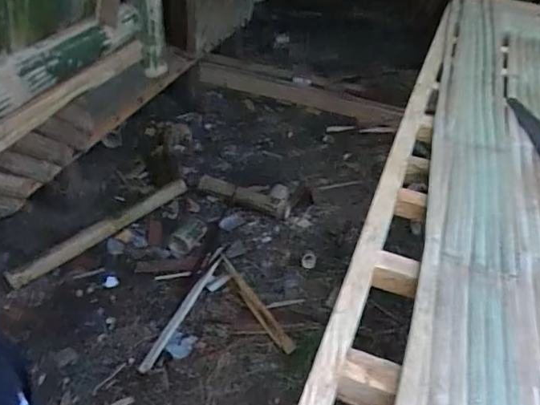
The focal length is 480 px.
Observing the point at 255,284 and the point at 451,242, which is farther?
the point at 255,284

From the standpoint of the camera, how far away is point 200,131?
242.9 centimetres

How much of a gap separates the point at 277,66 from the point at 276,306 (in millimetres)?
1648

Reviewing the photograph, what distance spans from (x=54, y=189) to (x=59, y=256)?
271 millimetres

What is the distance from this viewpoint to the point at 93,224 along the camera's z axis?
1.895 meters

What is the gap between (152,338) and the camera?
1.533 m

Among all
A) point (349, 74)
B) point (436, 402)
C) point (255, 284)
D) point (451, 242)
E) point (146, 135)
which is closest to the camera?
point (436, 402)

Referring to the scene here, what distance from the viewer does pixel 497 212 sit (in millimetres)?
876

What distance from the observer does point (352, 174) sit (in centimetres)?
230.0

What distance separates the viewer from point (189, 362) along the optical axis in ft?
4.855

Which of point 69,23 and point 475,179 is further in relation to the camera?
point 69,23

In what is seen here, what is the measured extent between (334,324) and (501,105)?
866 mm

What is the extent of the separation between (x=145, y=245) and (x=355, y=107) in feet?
4.618

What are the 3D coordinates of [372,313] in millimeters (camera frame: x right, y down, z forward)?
(354, 384, 1646)

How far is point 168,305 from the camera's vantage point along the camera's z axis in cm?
162.0

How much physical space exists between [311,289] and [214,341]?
1.268ft

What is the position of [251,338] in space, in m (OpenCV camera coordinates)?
(-0.059, 0.438, 1.552)

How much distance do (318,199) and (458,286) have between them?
143.4cm

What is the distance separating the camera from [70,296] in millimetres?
1654

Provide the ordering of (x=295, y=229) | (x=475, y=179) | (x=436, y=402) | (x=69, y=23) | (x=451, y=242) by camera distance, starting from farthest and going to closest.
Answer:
(x=295, y=229), (x=69, y=23), (x=475, y=179), (x=451, y=242), (x=436, y=402)

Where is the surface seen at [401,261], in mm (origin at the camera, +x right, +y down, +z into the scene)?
(212, 94, 768)

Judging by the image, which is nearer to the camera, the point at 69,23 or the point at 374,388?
the point at 374,388

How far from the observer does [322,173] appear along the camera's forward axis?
2286mm
